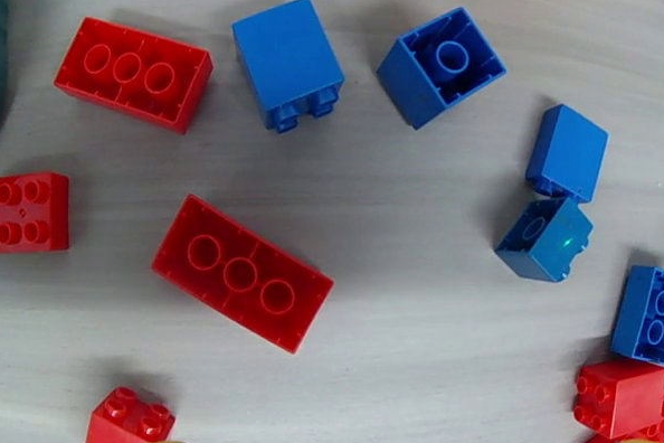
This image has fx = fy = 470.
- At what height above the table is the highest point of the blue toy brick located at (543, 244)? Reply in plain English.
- Its top is 3.1 centimetres up.
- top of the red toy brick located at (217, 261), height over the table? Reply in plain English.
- It reaches 2.2 centimetres.
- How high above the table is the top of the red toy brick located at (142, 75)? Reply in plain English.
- Its top is 2.3 centimetres up.
